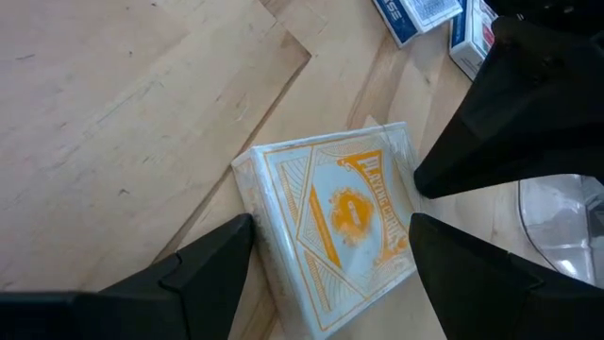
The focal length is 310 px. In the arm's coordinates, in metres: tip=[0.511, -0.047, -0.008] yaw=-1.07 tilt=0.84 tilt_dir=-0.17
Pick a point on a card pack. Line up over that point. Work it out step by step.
Card pack: at (329, 240)
Where the gripper would land: (333, 226)
Offset right in the image ≈ -0.004 m
Offset up in the image ≈ -0.006 m
Image right, in the arm's axes = (cos(yaw), sin(yaw)) = (cos(-1.07), sin(-1.07)) = (0.480, -0.877)
Image up, in the arm's axes = (-sin(yaw), cos(yaw)) = (0.877, 0.480)
Move = offset right · image right + offset up · image up = -0.004 · (0.480, -0.877) + (-0.006) · (0.877, 0.480) = (-0.007, 0.001) m
New position = tip + move = (0.511, -0.047) + (-0.007, 0.001) = (0.504, -0.046) m
Distance to move = √((-0.007)² + 0.001²) = 0.007 m
Lined up already (within 0.02 m)? 0.007 < 0.02, so yes
